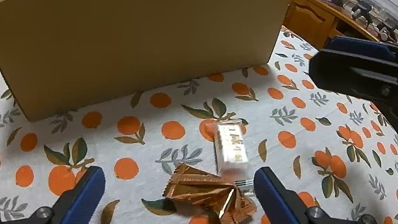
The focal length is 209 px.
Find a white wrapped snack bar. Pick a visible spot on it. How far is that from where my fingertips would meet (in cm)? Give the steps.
Where the fingertips would meet: pixel (180, 166), depth ≈ 13.1 cm
White wrapped snack bar: pixel (231, 149), depth ≈ 15.4 cm
Forward = object depth - fingertip depth = 15.4 - 13.1 = 2.3 cm
Right of the fingertips ≈ 3.9 cm
Down from the fingertips ≈ -0.6 cm
Distance = √(forward² + right² + down²) = √(2.3² + 3.9² + (-0.6)²) = 4.6 cm
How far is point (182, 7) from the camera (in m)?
0.157
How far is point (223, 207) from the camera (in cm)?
11.6
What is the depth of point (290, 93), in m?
0.234
